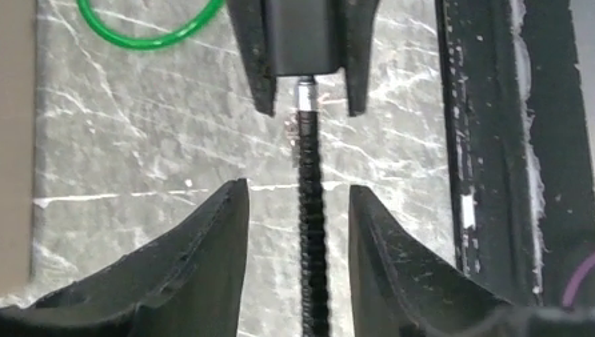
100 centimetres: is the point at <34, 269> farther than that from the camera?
No
